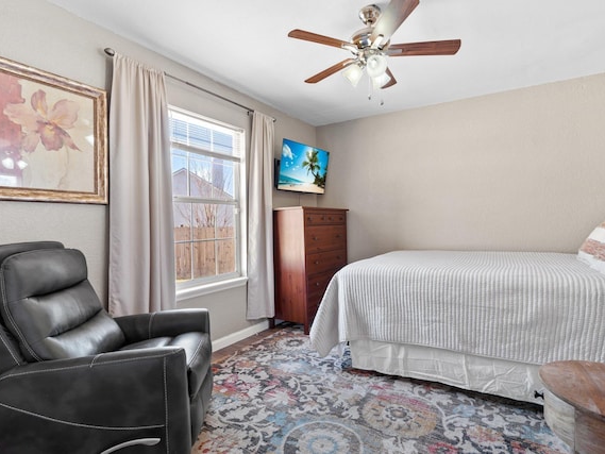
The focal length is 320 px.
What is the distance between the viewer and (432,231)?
3776 mm

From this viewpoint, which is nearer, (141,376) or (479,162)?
(141,376)

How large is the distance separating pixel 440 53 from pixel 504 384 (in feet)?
7.13

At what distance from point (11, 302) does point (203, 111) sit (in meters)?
2.12

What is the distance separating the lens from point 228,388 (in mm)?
2265

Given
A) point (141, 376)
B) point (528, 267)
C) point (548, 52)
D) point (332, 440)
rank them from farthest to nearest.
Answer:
point (548, 52) > point (528, 267) > point (332, 440) > point (141, 376)

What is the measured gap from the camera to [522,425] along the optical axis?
172 centimetres

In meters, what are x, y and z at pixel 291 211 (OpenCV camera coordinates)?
(-0.11, -0.18, 3.51)

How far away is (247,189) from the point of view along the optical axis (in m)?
3.41

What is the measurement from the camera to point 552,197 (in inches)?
124

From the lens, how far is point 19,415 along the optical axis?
4.27 ft

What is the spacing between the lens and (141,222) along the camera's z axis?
235cm

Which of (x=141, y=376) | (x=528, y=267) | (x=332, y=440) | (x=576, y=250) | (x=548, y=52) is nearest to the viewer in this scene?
(x=141, y=376)

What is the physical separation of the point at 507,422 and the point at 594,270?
1.11 m

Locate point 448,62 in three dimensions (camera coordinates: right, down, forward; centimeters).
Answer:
(129, -145, 274)

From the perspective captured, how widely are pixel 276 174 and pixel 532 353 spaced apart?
117 inches

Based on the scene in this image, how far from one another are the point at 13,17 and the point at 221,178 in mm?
1740

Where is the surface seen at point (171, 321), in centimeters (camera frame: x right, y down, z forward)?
(-80, 58, 200)

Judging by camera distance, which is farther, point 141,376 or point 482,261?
point 482,261

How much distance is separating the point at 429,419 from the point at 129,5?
10.2 ft

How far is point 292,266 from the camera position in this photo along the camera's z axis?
11.6 ft

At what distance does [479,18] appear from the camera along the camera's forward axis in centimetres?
214

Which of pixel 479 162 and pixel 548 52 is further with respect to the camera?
pixel 479 162
